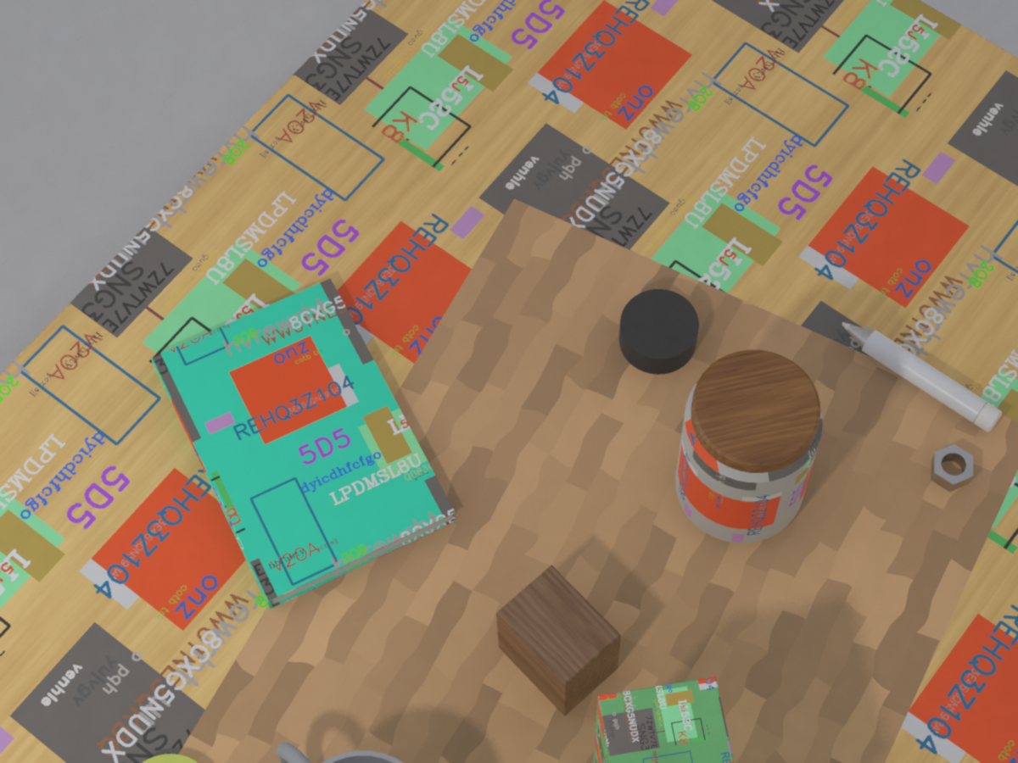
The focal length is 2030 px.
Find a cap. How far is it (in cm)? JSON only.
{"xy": [658, 331], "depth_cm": 139.0}
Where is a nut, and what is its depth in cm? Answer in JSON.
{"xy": [957, 458], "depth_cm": 136.4}
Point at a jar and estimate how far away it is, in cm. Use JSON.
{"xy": [747, 446], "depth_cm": 123.7}
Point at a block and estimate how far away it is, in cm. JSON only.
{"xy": [558, 640], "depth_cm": 124.8}
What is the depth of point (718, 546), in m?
1.347
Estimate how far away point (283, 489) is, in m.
1.355
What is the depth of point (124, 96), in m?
2.542
